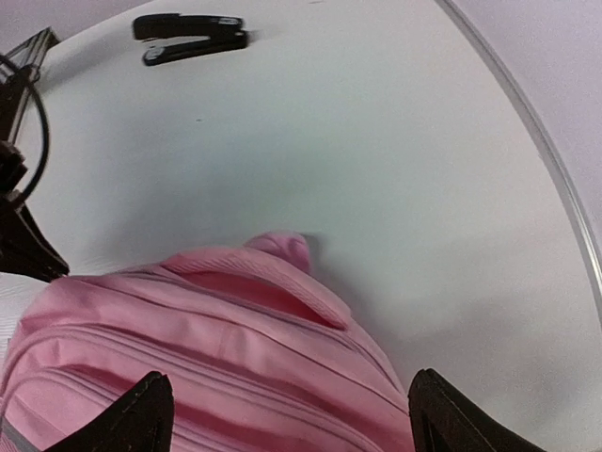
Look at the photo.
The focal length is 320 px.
The spot at (x=54, y=82) farther than the spot at (x=492, y=157) by? 0.113 m
How far away from the viewer does the spot at (x=65, y=178) sit? 0.335 m
Estimate how far from the lens the spot at (x=543, y=267) is. 0.254 m
The spot at (x=543, y=267) and the spot at (x=492, y=157): distance? 0.127 m
How far off is the spot at (x=178, y=117) from whoever took this picture? 0.345 m
Distance of the spot at (x=481, y=185) from the lens? 0.288 m
Checking: how far is the spot at (x=251, y=153) from my camera right now? 0.318 m
